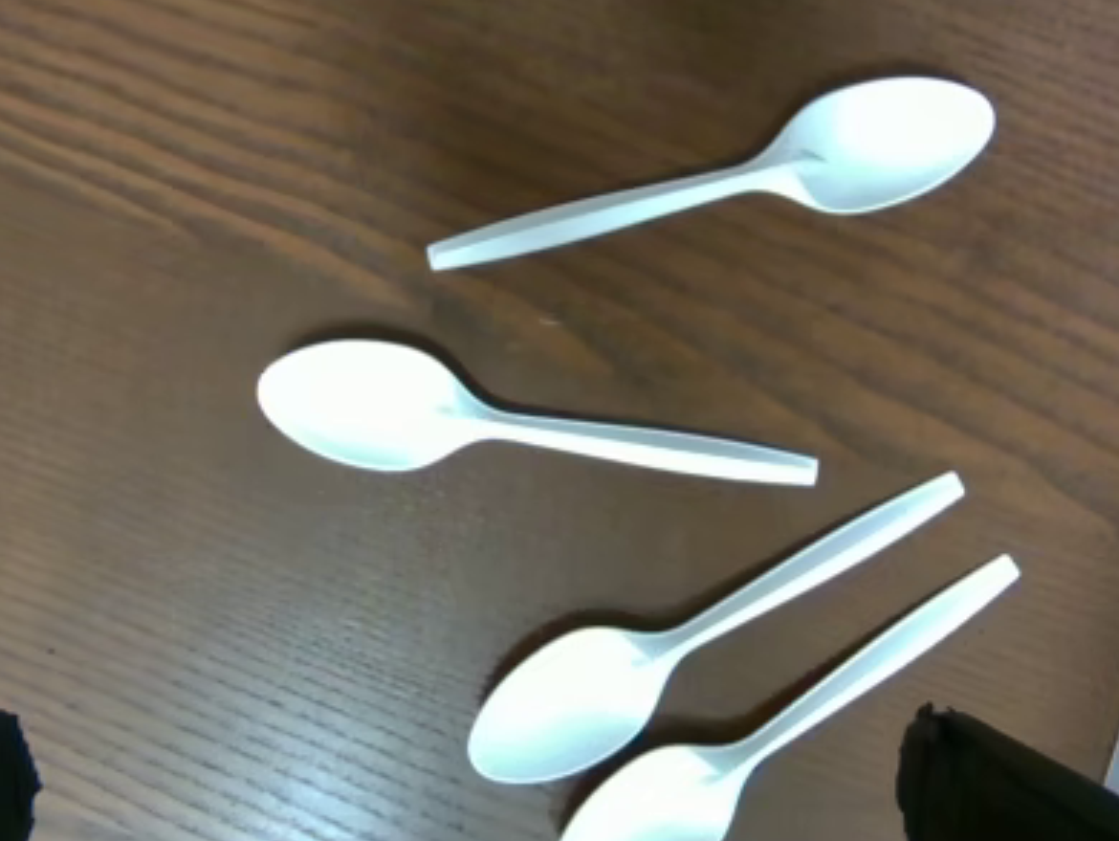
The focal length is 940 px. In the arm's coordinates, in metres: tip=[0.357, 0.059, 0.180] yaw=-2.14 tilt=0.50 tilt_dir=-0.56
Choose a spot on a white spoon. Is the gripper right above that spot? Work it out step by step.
White spoon: pixel (649, 830)
Where the gripper would land: (454, 566)
Error right in the picture ≈ 0.059 m
Error up in the picture ≈ -0.077 m
Picture right, in the arm's axes = (cos(yaw), sin(yaw)) = (cos(-2.14), sin(-2.14)) = (-0.539, -0.842)
Picture up, in the arm's axes = (-sin(yaw), cos(yaw)) = (0.842, -0.539)
Move = error right × picture right + error up × picture up = 0.059 × (-0.539, -0.842) + (-0.077) × (0.842, -0.539) = (-0.097, -0.008) m
New position = tip + move = (0.357, 0.059) + (-0.097, -0.008) = (0.260, 0.051) m
Length of the move = √((-0.097)² + (-0.008)²) = 0.097 m
Lined up (within 0.02 m)? 0.097 ≥ 0.02, so no
